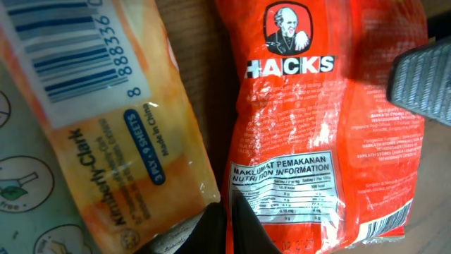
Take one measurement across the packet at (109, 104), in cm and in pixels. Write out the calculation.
Physical size ≈ 4.6 cm
Edge pixels: (47, 136), (177, 70)
Apparent size = √((177 − 47)² + (136 − 70)²) = 146 px
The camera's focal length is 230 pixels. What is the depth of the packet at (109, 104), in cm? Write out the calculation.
Depth = focal length × physical size / apparent size = 230 × 4.6 / 146 = 7.2 cm
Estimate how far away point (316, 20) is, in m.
0.089
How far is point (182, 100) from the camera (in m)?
0.086
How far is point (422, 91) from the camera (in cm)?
6.7
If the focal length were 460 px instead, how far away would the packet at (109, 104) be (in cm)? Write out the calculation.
Depth = focal length × physical size / apparent size = 460 × 4.6 / 146 = 14.5 cm
